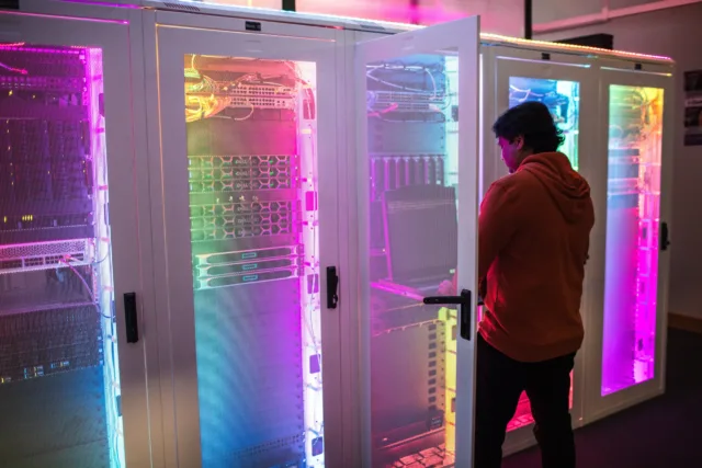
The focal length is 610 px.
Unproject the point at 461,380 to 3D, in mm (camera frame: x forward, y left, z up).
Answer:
(2115, -379, -506)

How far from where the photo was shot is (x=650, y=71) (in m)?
3.63

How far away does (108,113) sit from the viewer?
2.01 metres

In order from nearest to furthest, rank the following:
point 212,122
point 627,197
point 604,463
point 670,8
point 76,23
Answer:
point 76,23 < point 212,122 < point 604,463 < point 627,197 < point 670,8

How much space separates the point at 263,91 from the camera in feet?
7.86

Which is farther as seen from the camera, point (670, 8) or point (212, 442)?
point (670, 8)

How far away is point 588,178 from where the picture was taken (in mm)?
3361

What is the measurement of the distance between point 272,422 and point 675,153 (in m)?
4.52

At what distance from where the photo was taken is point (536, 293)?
204 centimetres

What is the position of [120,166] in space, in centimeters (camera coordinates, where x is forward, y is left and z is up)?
(205, 77, 23)

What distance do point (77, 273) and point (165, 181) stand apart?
0.43m

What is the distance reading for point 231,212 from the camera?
93.4 inches

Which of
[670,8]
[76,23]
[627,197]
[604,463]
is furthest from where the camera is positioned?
[670,8]

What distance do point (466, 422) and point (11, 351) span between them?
1.53 metres

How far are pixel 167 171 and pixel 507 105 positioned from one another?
5.48 ft

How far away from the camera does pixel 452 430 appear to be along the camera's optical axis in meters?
2.82

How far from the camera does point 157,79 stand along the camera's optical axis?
209cm

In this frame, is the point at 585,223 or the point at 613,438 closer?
the point at 585,223

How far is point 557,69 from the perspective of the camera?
3119 millimetres

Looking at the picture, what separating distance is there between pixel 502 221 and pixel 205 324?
1192mm

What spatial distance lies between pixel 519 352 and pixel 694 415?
7.54ft

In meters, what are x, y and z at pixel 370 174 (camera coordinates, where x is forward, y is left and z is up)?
(2.54, -0.08, 0.25)
